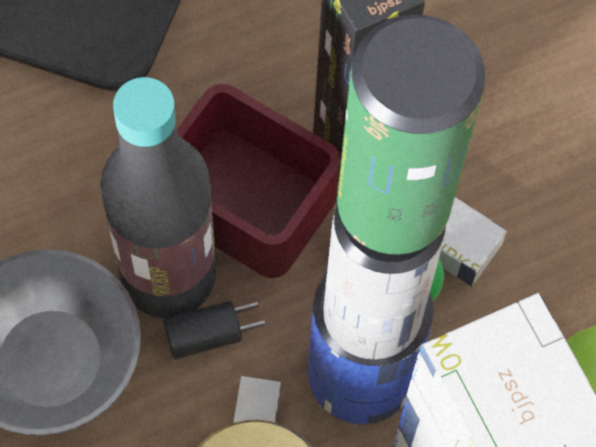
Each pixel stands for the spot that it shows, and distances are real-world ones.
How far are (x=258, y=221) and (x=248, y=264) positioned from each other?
31mm

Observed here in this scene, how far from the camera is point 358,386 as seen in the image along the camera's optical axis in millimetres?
907

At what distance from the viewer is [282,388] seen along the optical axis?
0.987m

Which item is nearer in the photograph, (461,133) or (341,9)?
(461,133)

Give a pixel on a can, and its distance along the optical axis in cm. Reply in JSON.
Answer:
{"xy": [407, 131], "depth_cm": 62.7}

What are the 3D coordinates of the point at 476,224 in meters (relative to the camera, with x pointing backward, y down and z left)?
(-1.005, 0.001, -0.111)

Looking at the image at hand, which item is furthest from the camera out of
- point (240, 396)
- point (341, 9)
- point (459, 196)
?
point (459, 196)

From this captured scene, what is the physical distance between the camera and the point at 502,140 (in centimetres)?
105.7

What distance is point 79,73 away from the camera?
1.058 meters

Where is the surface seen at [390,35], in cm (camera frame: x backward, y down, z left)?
(-63.8, -7.4, -3.7)

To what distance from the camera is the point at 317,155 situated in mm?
1002

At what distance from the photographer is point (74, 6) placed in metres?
1.078

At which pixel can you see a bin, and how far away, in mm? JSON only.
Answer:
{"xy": [261, 178], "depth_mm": 1039}

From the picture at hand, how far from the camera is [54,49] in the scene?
106.5cm

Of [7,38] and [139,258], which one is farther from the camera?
[7,38]

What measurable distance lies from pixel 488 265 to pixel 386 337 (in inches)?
8.16

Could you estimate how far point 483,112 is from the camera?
1.064 m

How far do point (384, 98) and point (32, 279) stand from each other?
42.2 centimetres

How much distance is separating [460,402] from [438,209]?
108 mm
